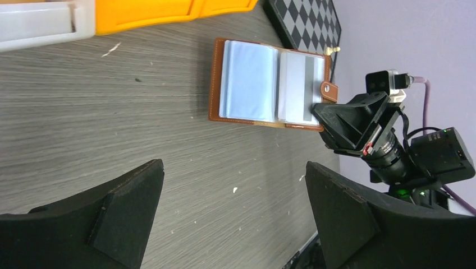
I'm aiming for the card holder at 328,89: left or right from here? Looks like right.
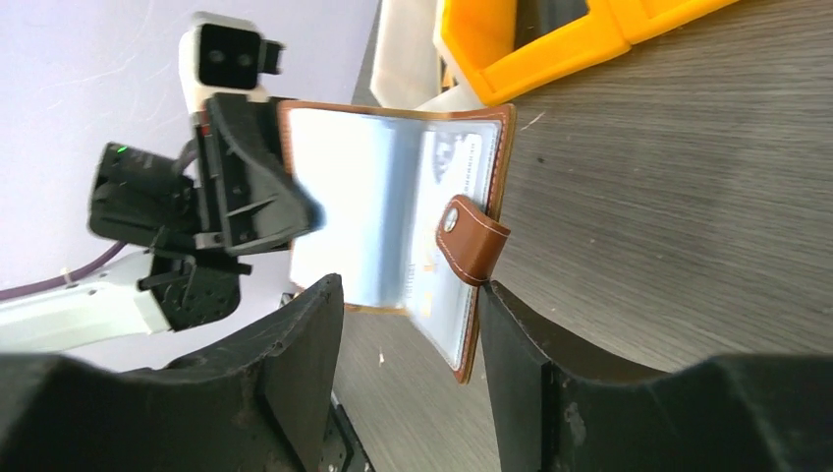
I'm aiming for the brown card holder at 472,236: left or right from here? Looks like right.
